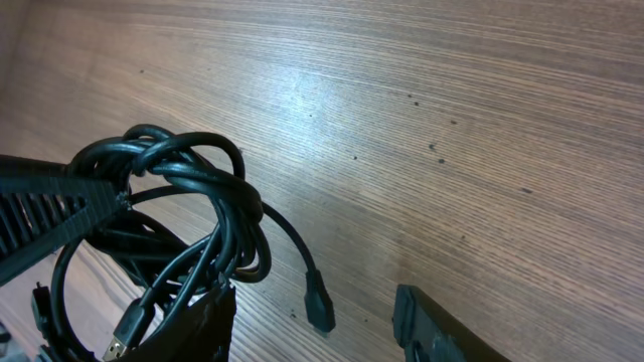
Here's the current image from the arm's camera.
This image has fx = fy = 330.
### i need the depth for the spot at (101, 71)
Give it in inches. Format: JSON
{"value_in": 19.0}

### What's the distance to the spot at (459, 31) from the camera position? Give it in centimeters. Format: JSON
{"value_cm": 27.2}

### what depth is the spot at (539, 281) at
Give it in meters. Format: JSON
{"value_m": 0.229}

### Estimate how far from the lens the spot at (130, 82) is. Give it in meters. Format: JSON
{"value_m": 0.450}

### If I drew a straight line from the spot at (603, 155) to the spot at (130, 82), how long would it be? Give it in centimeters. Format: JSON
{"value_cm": 52.4}

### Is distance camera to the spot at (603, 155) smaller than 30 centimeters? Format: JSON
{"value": true}

